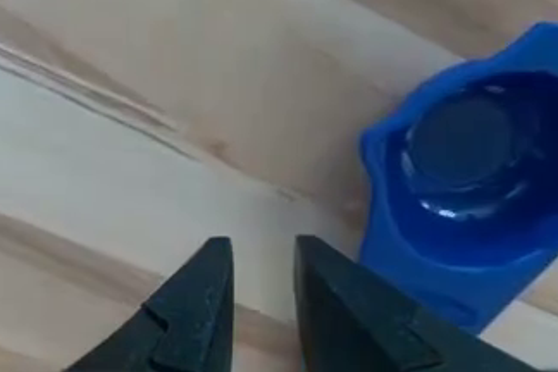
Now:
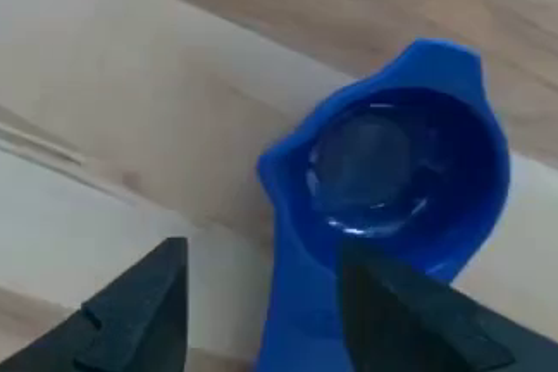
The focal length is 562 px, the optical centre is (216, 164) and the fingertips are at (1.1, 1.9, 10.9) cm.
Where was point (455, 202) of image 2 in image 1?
[556, 190]
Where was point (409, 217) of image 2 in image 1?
[502, 201]
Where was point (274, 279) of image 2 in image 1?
[361, 257]
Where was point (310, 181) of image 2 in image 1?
[404, 161]
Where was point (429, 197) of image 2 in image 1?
[527, 182]
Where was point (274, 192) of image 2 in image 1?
[374, 172]
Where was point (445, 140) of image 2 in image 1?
[554, 127]
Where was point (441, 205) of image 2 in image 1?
[540, 192]
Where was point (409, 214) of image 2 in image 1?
[503, 198]
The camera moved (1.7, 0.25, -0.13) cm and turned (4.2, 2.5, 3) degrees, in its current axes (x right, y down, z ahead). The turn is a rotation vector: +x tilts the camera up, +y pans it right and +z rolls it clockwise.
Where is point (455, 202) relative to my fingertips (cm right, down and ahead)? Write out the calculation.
Match in image 1: (556, 190)
Lens distortion: small
Without the rotation = (556, 190) rotated by (-4.2, -2.5, -3) degrees = (527, 213)
Disparity in x = 527 - 455 = 72 px
Pixels from centre = 527 - 216 = 311 px
Depth = (focal length * move right - pixels from centre * move ahead) / disparity = (562 * 1.7 - 311 * (-0.13)) / 72 = (955.4 - (-40.43)) / 72 = 995.83 / 72 = 13.8 cm
Right of the camera = (x - centre x) * depth / focal length = (455 - 216) * 13.8 / 562 = 5.9 cm
Down from the camera = (y - centre y) * depth / focal length = (202 - 164) * 13.8 / 562 = 0.9 cm
Offset = (right, down, depth) - fingertips = (5.9, 0.9, 13.8) - (1.1, 1.9, 10.9) = (4.8, -1.0, 2.9) cm
If I closed now, would that point be between the fingertips? no
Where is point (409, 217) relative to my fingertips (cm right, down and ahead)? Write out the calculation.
Match in image 1: (502, 201)
Lens distortion: small
Without the rotation = (502, 201) rotated by (-4.2, -2.5, -3) degrees = (476, 227)
Disparity in x = 476 - 409 = 67 px
Pixels from centre = 476 - 216 = 260 px
Depth = (focal length * move right - pixels from centre * move ahead) / disparity = (562 * 1.7 - 260 * (-0.13)) / 67 = (955.4 - (-33.8)) / 67 = 989.2 / 67 = 14.8 cm
Right of the camera = (x - centre x) * depth / focal length = (409 - 216) * 14.8 / 562 = 5.1 cm
Down from the camera = (y - centre y) * depth / focal length = (217 - 164) * 14.8 / 562 = 1.4 cm
Offset = (right, down, depth) - fingertips = (5.1, 1.4, 14.8) - (1.1, 1.9, 10.9) = (4.0, -0.5, 3.9) cm
If I closed now, would that point be between the fingertips? no
